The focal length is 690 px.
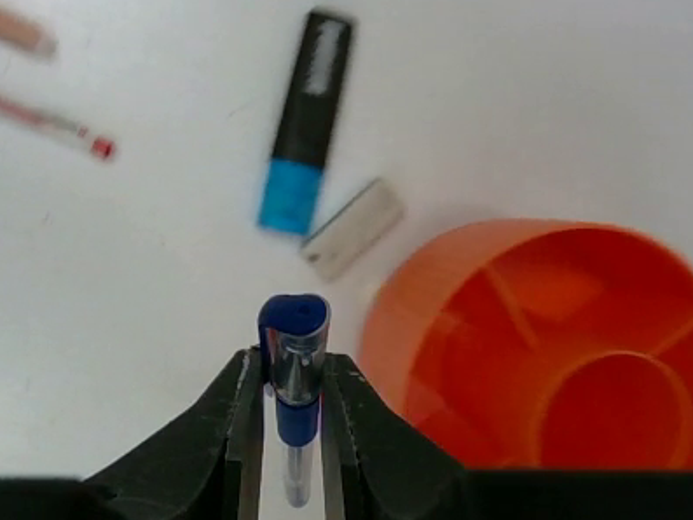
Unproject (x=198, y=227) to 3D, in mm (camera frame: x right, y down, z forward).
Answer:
(-71, -15, 324)

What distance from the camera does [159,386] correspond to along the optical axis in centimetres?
32.9

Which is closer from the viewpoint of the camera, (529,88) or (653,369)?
(653,369)

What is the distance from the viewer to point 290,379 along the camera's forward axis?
140 millimetres

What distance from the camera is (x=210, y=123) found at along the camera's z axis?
32.0cm

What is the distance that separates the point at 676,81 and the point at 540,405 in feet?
0.730

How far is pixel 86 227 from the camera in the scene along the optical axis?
1.023ft

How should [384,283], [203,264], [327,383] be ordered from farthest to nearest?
1. [384,283]
2. [203,264]
3. [327,383]

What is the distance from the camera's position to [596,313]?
1.102ft

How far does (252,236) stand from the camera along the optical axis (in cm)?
33.1

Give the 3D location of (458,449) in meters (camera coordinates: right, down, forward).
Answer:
(0.047, 0.080, 0.294)

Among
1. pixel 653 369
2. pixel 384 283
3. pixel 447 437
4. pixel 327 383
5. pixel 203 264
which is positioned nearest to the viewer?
pixel 327 383

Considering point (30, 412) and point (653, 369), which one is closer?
point (653, 369)

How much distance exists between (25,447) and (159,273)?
0.350ft

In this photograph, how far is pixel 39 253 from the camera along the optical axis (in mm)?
308

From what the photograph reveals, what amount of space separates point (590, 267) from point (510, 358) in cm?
8.7

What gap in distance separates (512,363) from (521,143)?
0.134 meters

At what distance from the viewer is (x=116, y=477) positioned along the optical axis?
0.078m

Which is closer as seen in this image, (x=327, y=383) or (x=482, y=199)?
(x=327, y=383)

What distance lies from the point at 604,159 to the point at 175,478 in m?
0.341

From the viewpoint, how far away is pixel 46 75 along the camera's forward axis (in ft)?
0.983

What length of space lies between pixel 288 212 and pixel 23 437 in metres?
0.167

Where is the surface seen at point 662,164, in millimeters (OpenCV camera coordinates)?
(168, -51, 380)
